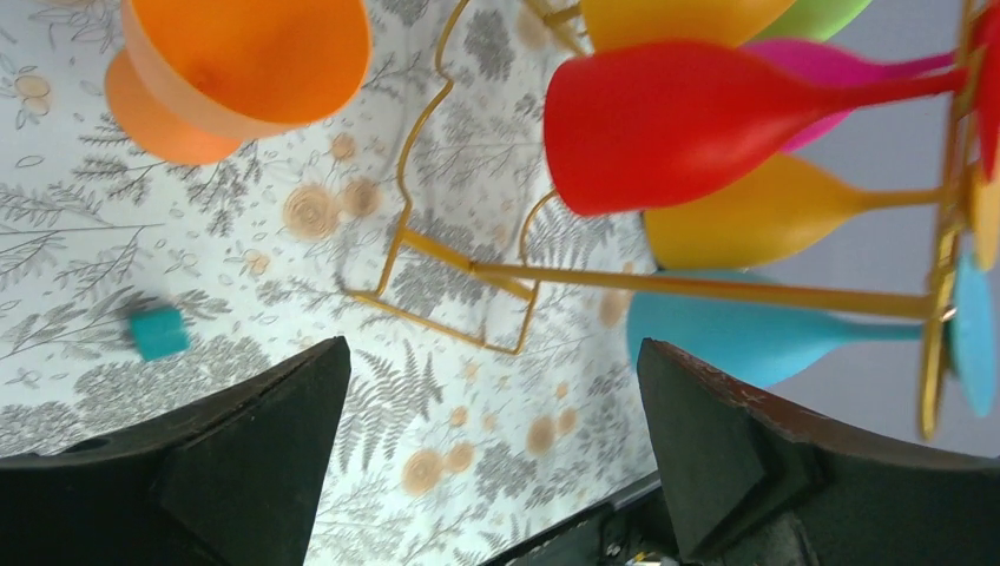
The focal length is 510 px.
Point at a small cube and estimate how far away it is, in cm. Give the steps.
Pixel: (160, 339)
Opposite edges: (152, 310), (166, 357)
Size in pixels = √((166 - 152)² + (357 - 310)²) = 49 px
True size ≈ 2.8 cm
Depth = focal length · true size / size in pixels = 510 · 2.8 / 49 = 29.1 cm
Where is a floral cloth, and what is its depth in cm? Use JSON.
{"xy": [491, 439], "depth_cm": 49.2}
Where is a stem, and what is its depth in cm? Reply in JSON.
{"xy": [890, 91], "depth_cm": 19.8}
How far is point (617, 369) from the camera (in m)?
0.621
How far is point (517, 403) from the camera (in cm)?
51.3
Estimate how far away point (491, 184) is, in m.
0.471
